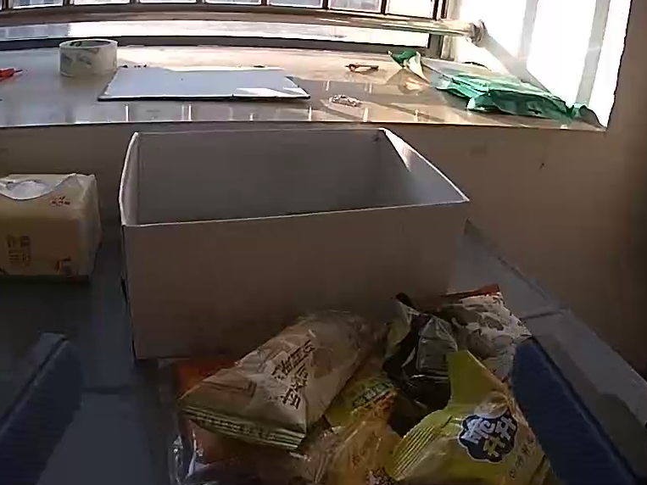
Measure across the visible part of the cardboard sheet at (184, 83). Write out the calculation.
Actual size: about 27.3 cm
Endpoints: (109, 83), (297, 83)
Size in pixels = 297 - 109 = 188 px
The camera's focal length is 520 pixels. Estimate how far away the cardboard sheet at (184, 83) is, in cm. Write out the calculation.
Depth = focal length * actual size / size in pixels = 520 * 27.3 / 188 = 75.5 cm
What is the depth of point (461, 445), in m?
0.262
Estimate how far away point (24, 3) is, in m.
0.849
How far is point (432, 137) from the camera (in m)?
0.669
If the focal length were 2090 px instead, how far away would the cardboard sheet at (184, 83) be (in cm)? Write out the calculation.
Depth = focal length * actual size / size in pixels = 2090 * 27.3 / 188 = 303.5 cm
